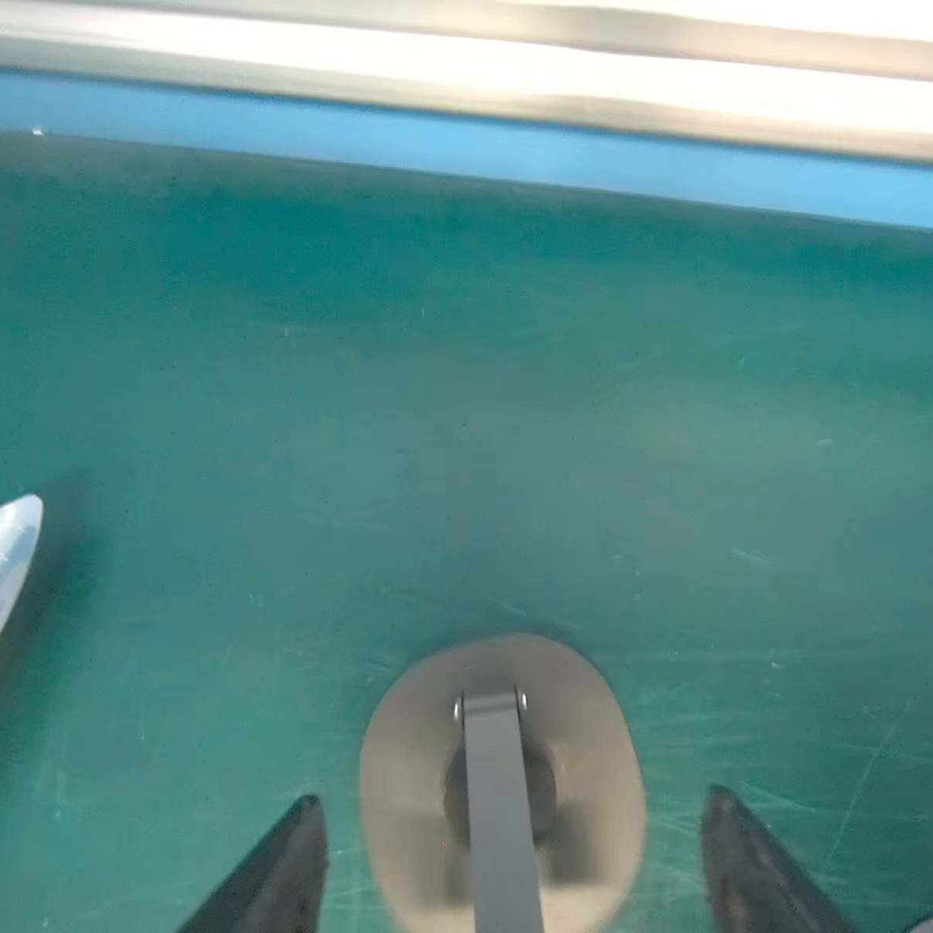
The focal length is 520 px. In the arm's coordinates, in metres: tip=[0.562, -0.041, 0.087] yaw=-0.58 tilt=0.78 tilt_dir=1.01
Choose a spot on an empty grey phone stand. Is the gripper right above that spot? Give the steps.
Empty grey phone stand: pixel (412, 768)
Where the gripper would land: (507, 772)
Offset right in the picture ≈ -0.030 m
Offset up in the picture ≈ 0.002 m
Picture right, in the arm's axes = (cos(yaw), sin(yaw)) = (cos(-0.58), sin(-0.58)) = (0.836, -0.548)
Picture up, in the arm's axes = (-sin(yaw), cos(yaw)) = (0.548, 0.836)
Move = offset right · picture right + offset up · picture up = -0.030 · (0.836, -0.548) + 0.002 · (0.548, 0.836) = (-0.024, 0.018) m
Target = tip + move = (0.562, -0.041) + (-0.024, 0.018) = (0.538, -0.023) m
Distance to move = √((-0.024)² + 0.018²) = 0.030 m
Lined up (within 0.02 m)? 0.030 ≥ 0.02, so no
